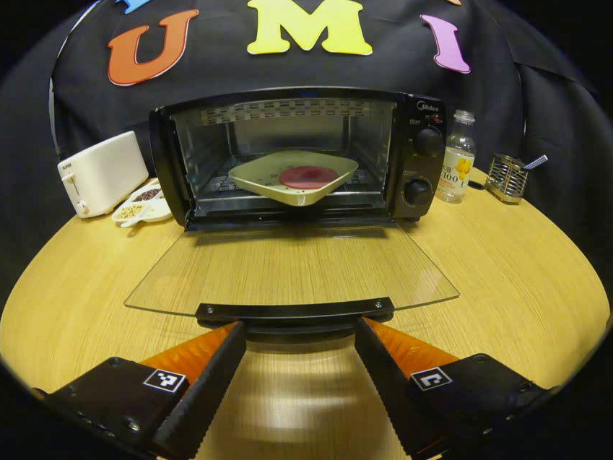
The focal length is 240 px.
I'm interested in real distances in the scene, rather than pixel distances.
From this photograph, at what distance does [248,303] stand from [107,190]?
400 mm

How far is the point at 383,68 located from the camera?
0.446m

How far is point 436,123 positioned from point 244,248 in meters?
0.277

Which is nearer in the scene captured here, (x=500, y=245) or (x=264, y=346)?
(x=264, y=346)

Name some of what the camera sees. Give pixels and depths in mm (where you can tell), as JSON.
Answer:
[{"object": "glass door", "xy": [291, 268]}, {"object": "electric oven", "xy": [305, 154], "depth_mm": 352}, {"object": "oven door handle", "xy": [296, 312], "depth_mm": 148}]

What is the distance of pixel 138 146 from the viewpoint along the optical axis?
468 mm

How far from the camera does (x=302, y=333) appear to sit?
0.472ft

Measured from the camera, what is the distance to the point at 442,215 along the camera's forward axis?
12.35 inches

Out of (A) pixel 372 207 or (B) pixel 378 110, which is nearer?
(B) pixel 378 110

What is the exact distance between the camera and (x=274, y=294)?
8.28 inches

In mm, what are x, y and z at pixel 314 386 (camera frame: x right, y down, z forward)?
(6, 128, 130)

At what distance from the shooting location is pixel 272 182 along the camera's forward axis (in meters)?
0.288

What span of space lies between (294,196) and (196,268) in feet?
0.480

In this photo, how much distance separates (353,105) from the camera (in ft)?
0.679

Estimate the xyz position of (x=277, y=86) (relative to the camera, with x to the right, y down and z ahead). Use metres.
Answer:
(-0.069, -0.399, 0.459)

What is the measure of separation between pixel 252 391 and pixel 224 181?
0.998ft

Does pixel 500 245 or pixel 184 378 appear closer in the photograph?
pixel 184 378

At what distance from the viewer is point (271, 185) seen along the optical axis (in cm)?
27.9
